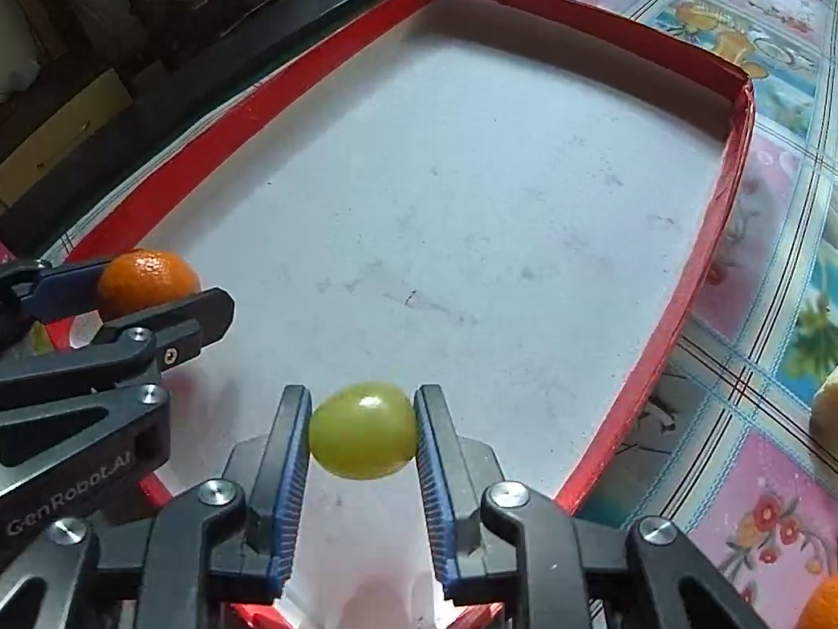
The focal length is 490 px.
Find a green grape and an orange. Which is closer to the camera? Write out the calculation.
Green grape: at (362, 428), depth: about 10.6 cm
Orange: at (139, 279), depth: about 14.9 cm
Compare the depths: 10.6 < 14.9
Answer: green grape
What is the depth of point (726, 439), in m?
0.124
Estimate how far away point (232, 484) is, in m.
0.077
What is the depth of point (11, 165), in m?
1.276
